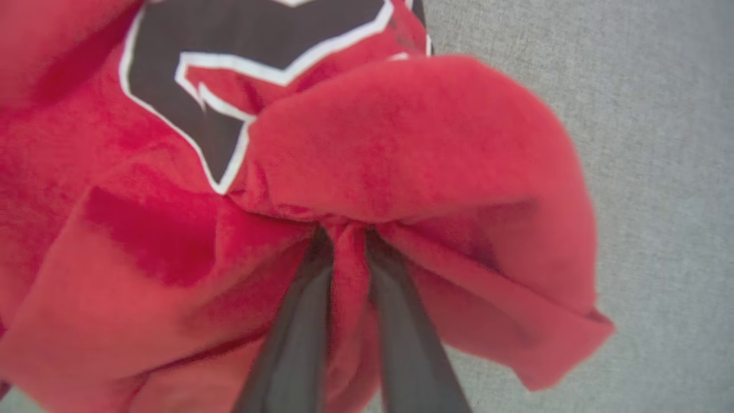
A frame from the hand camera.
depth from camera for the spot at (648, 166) 11.4 centimeters
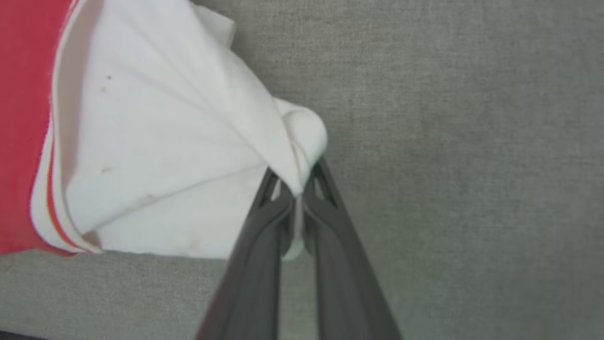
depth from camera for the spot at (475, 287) 14.9 centimeters
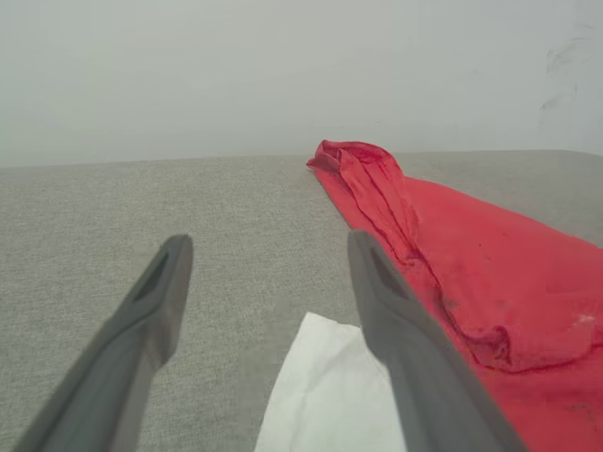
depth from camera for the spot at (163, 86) 54.2 centimeters
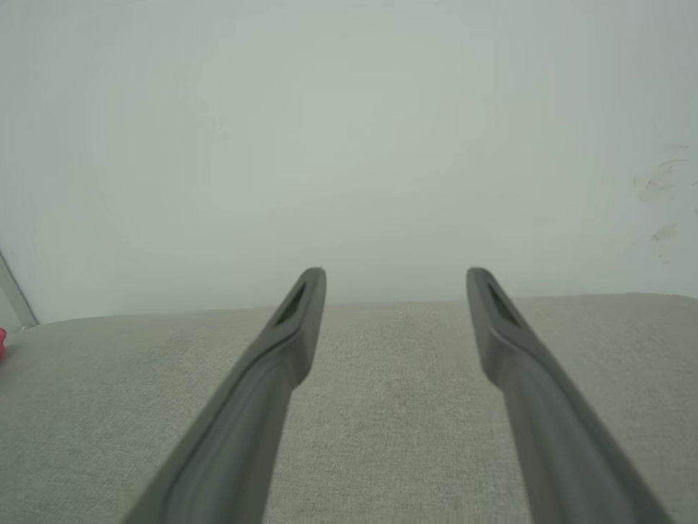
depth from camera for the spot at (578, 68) 48.7 centimeters
